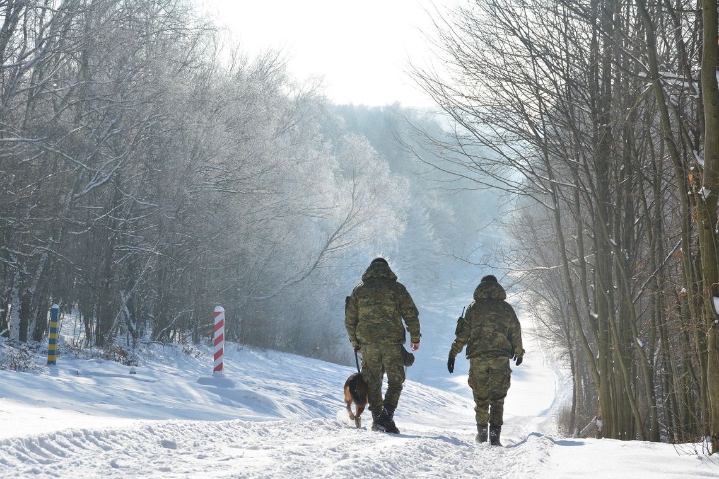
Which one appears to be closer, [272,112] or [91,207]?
[91,207]

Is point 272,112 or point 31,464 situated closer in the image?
point 31,464

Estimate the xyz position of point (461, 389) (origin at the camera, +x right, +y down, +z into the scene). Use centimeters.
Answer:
(480, 706, 6806)

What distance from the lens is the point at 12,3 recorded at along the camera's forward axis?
25500 millimetres

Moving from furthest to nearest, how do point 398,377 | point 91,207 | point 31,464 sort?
point 91,207 > point 398,377 > point 31,464

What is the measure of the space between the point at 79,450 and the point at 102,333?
86.3ft

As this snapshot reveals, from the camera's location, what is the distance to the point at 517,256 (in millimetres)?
39469

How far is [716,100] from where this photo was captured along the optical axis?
945 cm

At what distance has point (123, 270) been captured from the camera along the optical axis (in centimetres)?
3906

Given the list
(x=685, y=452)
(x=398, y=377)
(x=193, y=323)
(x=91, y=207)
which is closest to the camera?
(x=685, y=452)

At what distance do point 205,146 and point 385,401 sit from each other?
2386 cm

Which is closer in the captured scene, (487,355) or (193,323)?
(487,355)

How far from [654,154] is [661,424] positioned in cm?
707

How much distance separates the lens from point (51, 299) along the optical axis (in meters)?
38.5

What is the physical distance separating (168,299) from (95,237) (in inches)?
250

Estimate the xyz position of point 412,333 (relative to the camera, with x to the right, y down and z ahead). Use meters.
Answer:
(0.59, 1.03, 15.91)

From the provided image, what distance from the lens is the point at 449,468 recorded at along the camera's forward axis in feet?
35.8

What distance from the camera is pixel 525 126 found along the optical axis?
757 inches

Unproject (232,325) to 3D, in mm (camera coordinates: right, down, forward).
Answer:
(-4890, 3312, 55562)

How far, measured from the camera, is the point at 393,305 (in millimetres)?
16109

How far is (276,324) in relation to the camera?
206ft

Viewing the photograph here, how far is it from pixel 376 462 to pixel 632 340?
8833 millimetres

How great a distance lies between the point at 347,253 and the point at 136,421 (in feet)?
196
